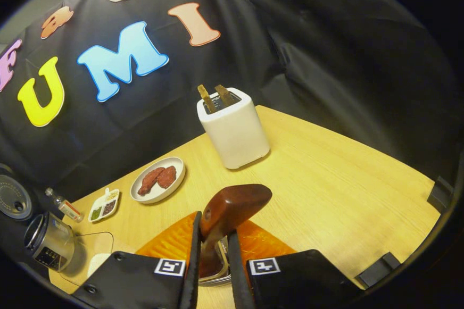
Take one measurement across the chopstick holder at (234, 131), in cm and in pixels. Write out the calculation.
Physical size: about 11.5 cm
Edges: (207, 133), (257, 114)
Apparent size = sqrt((257 - 207)^2 + (133 - 114)^2) = 53 px
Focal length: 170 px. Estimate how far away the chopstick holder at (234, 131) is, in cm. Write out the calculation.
Distance from the camera = focal length * physical size / apparent size = 170 * 11.5 / 53 = 36.9 cm
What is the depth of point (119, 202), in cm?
50.4
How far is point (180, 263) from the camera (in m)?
0.065
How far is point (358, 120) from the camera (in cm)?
58.3
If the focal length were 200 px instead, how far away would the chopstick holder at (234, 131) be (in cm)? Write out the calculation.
Distance from the camera = focal length * physical size / apparent size = 200 * 11.5 / 53 = 43.4 cm
